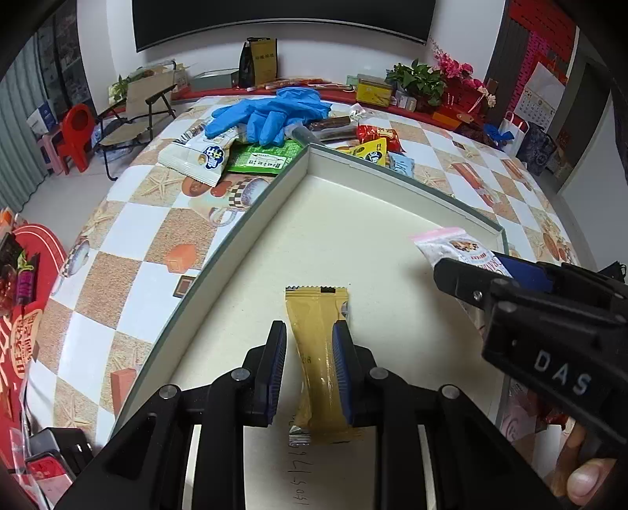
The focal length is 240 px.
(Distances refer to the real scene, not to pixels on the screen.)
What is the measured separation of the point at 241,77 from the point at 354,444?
1474 mm

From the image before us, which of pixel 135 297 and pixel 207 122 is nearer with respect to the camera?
pixel 135 297

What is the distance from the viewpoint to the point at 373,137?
263mm

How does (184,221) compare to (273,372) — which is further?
(184,221)

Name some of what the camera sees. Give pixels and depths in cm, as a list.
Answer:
- yellow snack bar [320, 353]: 12.8 cm
- chair [137, 114]: 98.7 cm
- pink Crispy Cranberry packet [455, 246]: 12.3 cm
- shallow cream box [274, 195]: 18.3 cm

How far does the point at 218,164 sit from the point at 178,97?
1391 millimetres

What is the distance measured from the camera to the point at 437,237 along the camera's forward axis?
133mm

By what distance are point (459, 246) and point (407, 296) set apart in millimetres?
60

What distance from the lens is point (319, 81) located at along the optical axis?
1105mm

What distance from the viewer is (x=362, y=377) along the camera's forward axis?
0.08 m

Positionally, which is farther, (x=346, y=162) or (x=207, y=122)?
(x=207, y=122)

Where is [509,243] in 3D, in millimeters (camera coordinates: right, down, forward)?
(241, -29, 214)

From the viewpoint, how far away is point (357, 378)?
7.7cm

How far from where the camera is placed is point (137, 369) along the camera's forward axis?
127mm

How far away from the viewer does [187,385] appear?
0.13 meters

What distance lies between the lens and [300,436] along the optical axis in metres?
0.11

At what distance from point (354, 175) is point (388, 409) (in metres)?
0.20

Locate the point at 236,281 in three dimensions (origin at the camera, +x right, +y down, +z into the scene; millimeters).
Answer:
(-51, 10, 168)
